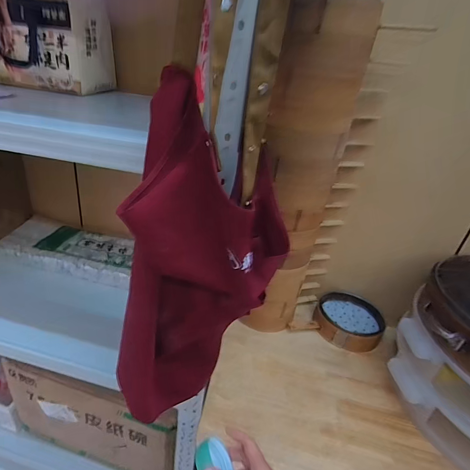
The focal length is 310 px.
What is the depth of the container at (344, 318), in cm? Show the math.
Edge pixels: (315, 305), (381, 338)
Actual size ≈ 23.3 cm
Apparent size = √((381 - 315)² + (338 - 305)²) = 74 px
Distance from the camera = focal length × actual size / apparent size = 310 × 23.3 / 74 = 97.6 cm
